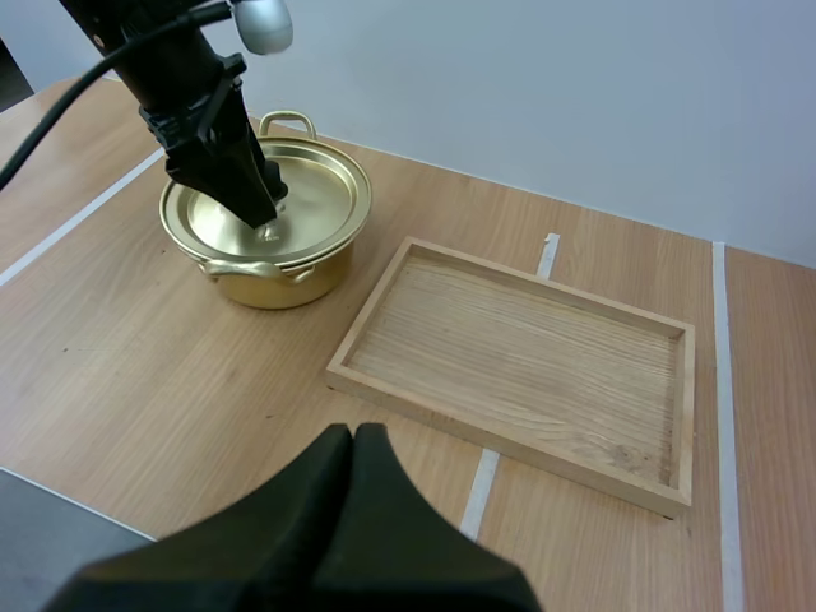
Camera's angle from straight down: 39 degrees
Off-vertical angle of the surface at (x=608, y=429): 90 degrees
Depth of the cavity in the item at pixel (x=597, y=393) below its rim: 16 mm
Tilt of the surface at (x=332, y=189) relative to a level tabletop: 10 degrees
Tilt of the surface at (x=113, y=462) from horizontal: 0 degrees
